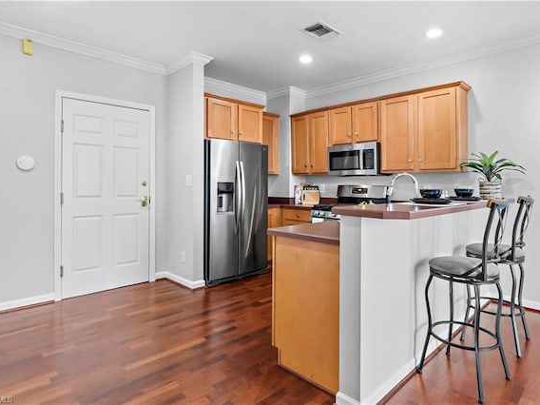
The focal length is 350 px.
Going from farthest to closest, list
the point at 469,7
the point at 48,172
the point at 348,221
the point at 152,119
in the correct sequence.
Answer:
the point at 152,119 → the point at 48,172 → the point at 469,7 → the point at 348,221

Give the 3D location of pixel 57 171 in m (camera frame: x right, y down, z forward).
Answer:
(-2.11, -0.31, 3.49)

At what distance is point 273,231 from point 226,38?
7.35 feet

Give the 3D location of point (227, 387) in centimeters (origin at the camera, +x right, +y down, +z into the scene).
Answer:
(-24, 105, 197)

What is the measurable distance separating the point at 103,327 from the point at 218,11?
9.06 ft

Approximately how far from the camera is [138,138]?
4042 mm

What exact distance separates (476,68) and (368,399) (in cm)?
351

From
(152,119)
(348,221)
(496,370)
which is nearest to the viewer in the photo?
(348,221)

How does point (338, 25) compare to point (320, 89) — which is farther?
point (320, 89)

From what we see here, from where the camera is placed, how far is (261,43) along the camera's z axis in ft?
11.6

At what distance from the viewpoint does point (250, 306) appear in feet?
10.8

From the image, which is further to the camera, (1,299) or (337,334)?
(1,299)

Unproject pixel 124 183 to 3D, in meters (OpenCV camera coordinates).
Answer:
(-1.65, -0.22, 3.95)

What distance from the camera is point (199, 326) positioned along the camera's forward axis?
2828 mm

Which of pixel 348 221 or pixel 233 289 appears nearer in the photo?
pixel 348 221

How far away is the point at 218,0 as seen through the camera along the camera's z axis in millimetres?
2723

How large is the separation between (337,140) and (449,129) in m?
1.44

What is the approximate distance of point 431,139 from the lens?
147 inches

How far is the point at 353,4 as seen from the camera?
2767 millimetres

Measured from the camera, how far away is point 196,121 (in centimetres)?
390

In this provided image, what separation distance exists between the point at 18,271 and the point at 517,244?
4.30 meters

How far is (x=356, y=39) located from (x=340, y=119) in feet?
4.20

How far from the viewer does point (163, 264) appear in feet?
14.2
